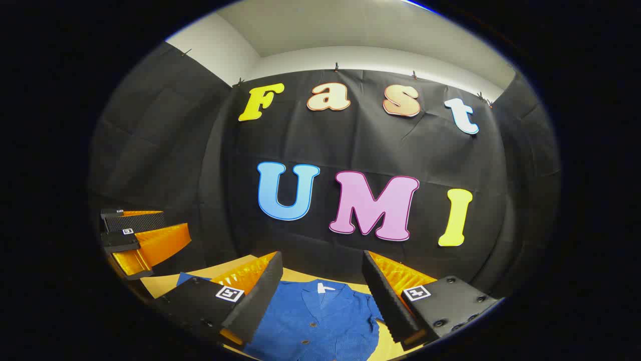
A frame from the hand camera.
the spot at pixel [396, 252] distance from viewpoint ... 58.2 cm
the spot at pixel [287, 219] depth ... 72.6 cm
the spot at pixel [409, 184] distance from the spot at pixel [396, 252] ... 33.6 cm
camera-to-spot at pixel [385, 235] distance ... 59.9 cm
